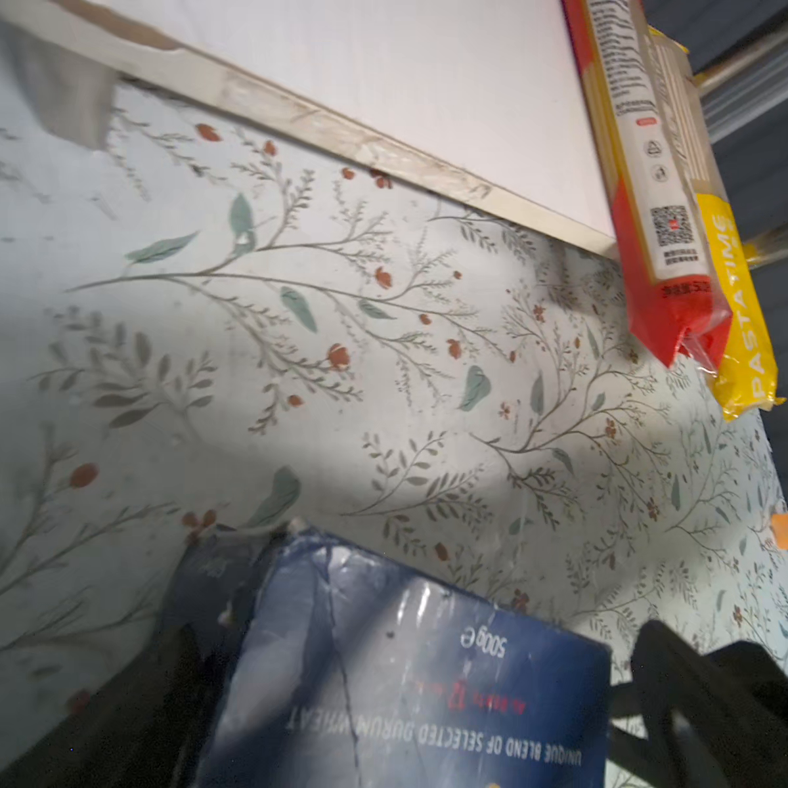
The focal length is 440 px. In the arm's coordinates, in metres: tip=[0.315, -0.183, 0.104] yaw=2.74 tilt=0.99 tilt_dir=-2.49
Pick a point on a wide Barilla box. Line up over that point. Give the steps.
Wide Barilla box: pixel (391, 682)
Going straight down, the gripper lands at: (378, 642)
Offset right in the image ≈ 0.005 m
Offset up in the image ≈ -0.009 m
Image right, in the arm's axes = (cos(yaw), sin(yaw)) = (cos(2.74), sin(2.74)) = (-0.920, 0.391)
Image up, in the arm's axes = (-sin(yaw), cos(yaw)) = (-0.391, -0.920)
Move = offset right × image right + offset up × image up = 0.005 × (-0.920, 0.391) + (-0.009) × (-0.391, -0.920) = (-0.001, 0.010) m
Goal = tip + move = (0.315, -0.183) + (-0.001, 0.010) = (0.314, -0.173) m
Length of the move = √((-0.001)² + 0.010²) = 0.010 m
Lined up before moving (within 0.02 m)? 0.010 < 0.02, so yes
